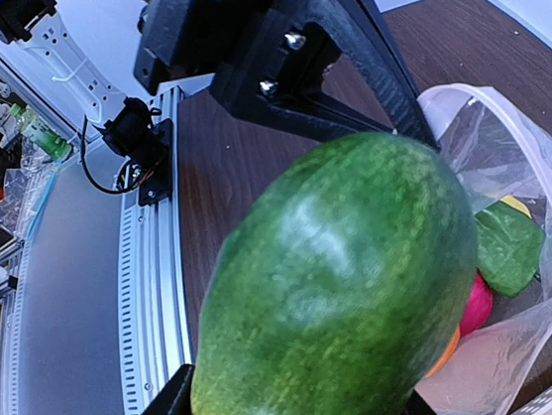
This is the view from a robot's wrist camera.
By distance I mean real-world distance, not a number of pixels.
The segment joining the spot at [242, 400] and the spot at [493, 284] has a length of 25.3 cm.
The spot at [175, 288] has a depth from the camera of 44.5 cm.
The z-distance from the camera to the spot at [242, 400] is 5.8 cm.
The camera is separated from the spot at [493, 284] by 23.0 cm.
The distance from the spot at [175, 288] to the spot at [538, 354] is 45.0 cm.
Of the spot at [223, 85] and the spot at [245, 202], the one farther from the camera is the spot at [245, 202].
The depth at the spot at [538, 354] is 24.1 cm.
